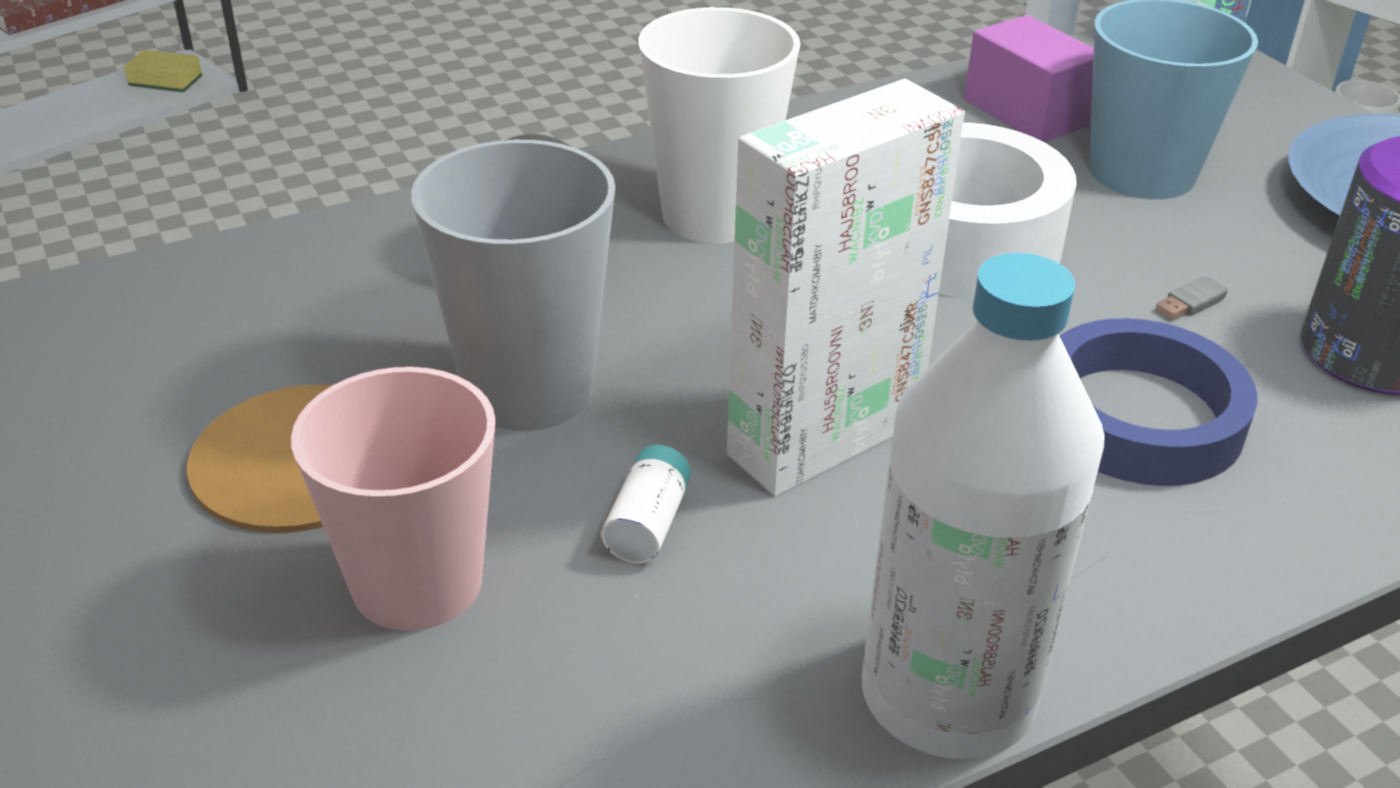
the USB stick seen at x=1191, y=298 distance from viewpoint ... 30.6 in
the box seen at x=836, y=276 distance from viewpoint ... 23.7 in
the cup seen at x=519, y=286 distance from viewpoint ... 24.7 in
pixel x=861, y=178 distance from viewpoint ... 22.8 in
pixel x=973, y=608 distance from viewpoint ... 19.5 in
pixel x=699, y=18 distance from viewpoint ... 32.0 in
